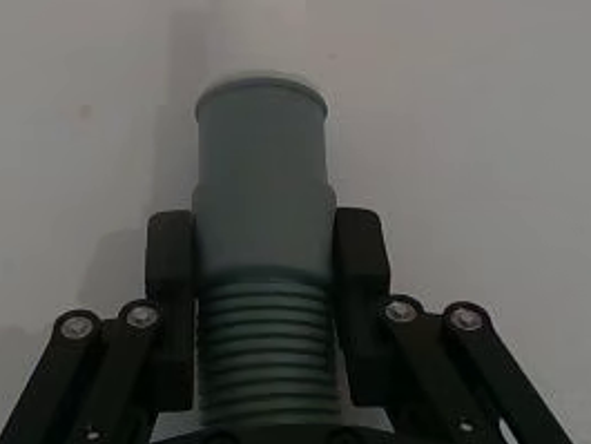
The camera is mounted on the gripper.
The surface at (378,239) and the surface at (212,206): distance? [cm]
=> 3.0 cm.
For this image, determine the depth of the surface at (212,206). [cm]
=> 15.7 cm.
Tell which is farther away: the surface at (511,380) or the surface at (369,132).
=> The surface at (369,132).
How far off is the surface at (378,239) from whoever took this picture? [cm]
=> 15.6 cm.
how far apart the surface at (369,132) and the surface at (70,16)
[cm]
=> 7.7 cm.
